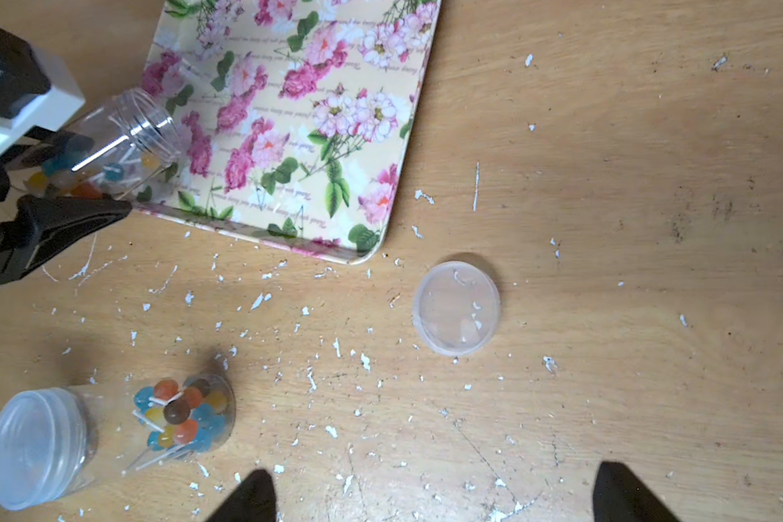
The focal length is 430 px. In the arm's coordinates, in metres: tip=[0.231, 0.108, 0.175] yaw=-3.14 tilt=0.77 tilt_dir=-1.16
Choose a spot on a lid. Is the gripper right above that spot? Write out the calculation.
Lid: at (39, 436)
Where the gripper would land: (533, 407)
Error right in the picture ≈ -0.238 m
Error up in the picture ≈ -0.014 m
Picture right, in the arm's axes = (cos(yaw), sin(yaw)) = (cos(-3.14), sin(-3.14)) = (-1.000, -0.002)
Picture up, in the arm's axes = (-sin(yaw), cos(yaw)) = (0.002, -1.000)
Move = error right × picture right + error up × picture up = -0.238 × (-1.000, -0.002) + (-0.014) × (0.002, -1.000) = (0.238, 0.014) m
New position = tip + move = (0.231, 0.108) + (0.238, 0.014) = (0.469, 0.122) m
Distance to move = √(0.238² + 0.014²) = 0.238 m
Lined up (within 0.02 m)? 0.238 ≥ 0.02, so no
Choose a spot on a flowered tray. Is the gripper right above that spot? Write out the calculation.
Flowered tray: at (285, 67)
Where the gripper would land: (533, 407)
Error right in the picture ≈ -0.191 m
Error up in the picture ≈ 0.245 m
Picture right, in the arm's axes = (cos(yaw), sin(yaw)) = (cos(-3.14), sin(-3.14)) = (-1.000, -0.002)
Picture up, in the arm's axes = (-sin(yaw), cos(yaw)) = (0.002, -1.000)
Move = error right × picture right + error up × picture up = -0.191 × (-1.000, -0.002) + 0.245 × (0.002, -1.000) = (0.191, -0.245) m
New position = tip + move = (0.231, 0.108) + (0.191, -0.245) = (0.422, -0.137) m
Distance to move = √(0.191² + (-0.245)²) = 0.311 m
Lined up (within 0.02 m)? 0.311 ≥ 0.02, so no
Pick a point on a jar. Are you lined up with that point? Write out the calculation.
Jar: at (77, 436)
Where the gripper would land: (533, 407)
Error right in the picture ≈ -0.224 m
Error up in the picture ≈ -0.014 m
Picture right, in the arm's axes = (cos(yaw), sin(yaw)) = (cos(-3.14), sin(-3.14)) = (-1.000, -0.002)
Picture up, in the arm's axes = (-sin(yaw), cos(yaw)) = (0.002, -1.000)
Move = error right × picture right + error up × picture up = -0.224 × (-1.000, -0.002) + (-0.014) × (0.002, -1.000) = (0.224, 0.014) m
New position = tip + move = (0.231, 0.108) + (0.224, 0.014) = (0.455, 0.122) m
Distance to move = √(0.224² + 0.014²) = 0.224 m
Lined up (within 0.02 m)? 0.224 ≥ 0.02, so no
